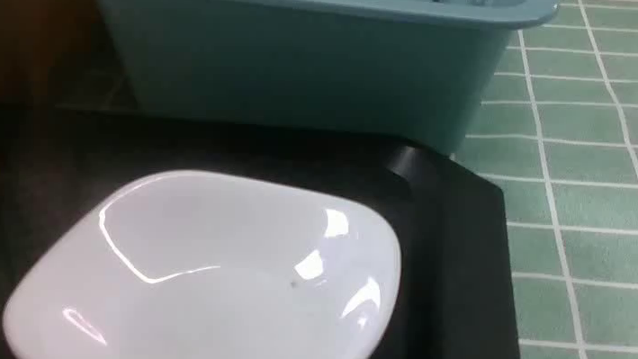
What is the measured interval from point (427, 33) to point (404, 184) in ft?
0.23

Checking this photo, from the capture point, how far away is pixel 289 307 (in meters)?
0.31

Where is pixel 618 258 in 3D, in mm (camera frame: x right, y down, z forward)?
(130, 34, 344)

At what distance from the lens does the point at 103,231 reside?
315mm

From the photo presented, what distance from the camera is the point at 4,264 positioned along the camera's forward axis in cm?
34.4

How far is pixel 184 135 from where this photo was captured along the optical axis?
0.41 metres

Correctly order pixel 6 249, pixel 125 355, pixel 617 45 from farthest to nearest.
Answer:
pixel 617 45, pixel 6 249, pixel 125 355

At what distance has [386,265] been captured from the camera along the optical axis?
298 mm

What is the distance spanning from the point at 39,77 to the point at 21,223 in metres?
0.09

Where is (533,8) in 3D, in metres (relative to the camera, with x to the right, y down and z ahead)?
(0.092, -0.073, 0.350)

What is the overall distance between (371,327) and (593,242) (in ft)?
0.46

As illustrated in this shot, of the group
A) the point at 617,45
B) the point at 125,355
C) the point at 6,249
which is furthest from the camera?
the point at 617,45

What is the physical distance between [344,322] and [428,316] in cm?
3.4

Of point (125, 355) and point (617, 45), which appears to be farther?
point (617, 45)

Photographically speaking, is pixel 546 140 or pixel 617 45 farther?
pixel 617 45

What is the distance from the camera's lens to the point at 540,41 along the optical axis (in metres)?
0.54

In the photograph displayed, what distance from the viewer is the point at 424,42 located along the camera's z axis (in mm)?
359

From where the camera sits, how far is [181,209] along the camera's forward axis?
0.33 meters

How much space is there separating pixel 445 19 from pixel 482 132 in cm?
11.1

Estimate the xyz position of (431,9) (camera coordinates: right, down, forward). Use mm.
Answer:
(47, -71, 345)

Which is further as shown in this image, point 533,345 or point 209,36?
point 209,36

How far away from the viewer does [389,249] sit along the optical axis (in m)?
0.30

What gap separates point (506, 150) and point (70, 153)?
21.6 cm
